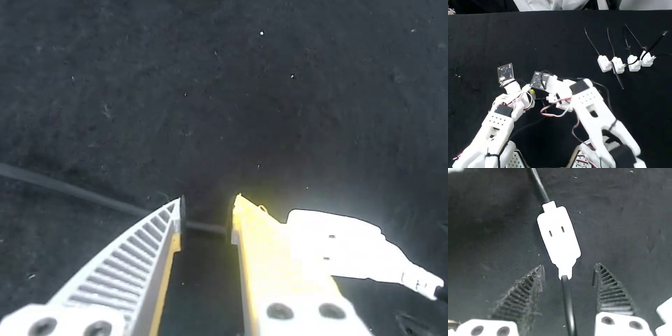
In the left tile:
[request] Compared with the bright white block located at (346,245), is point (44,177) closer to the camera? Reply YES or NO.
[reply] YES
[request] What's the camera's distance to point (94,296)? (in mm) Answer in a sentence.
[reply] Looking through the camera, point (94,296) is about 78 mm away.
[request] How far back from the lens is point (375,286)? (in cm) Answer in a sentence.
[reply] From the lens, point (375,286) is about 18.9 cm away.
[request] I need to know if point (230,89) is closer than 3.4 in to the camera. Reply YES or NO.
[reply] NO
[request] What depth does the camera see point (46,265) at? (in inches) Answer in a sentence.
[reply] Point (46,265) sits 5.3 in from the camera.
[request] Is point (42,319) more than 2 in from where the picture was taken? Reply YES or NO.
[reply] YES
